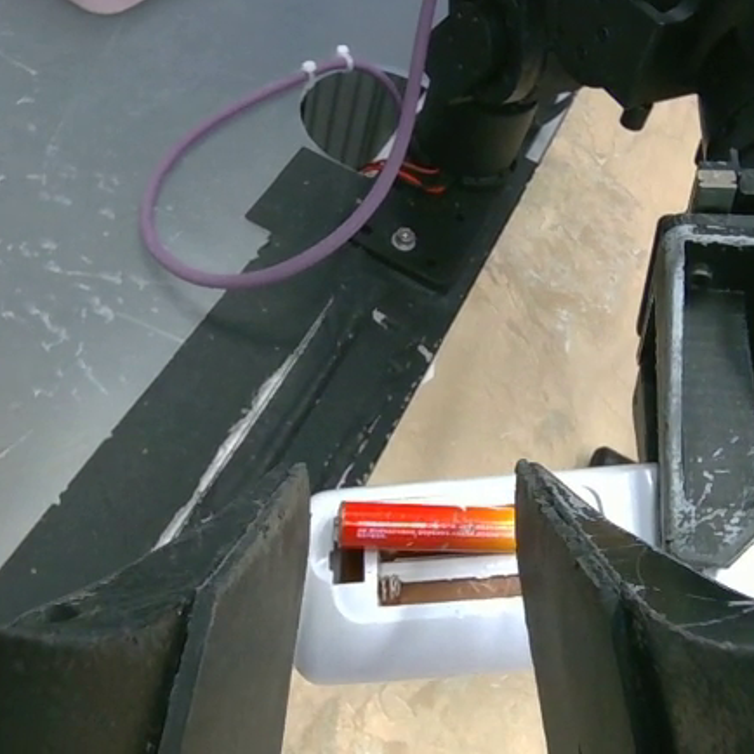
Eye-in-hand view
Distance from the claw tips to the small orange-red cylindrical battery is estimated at 0.8 in.
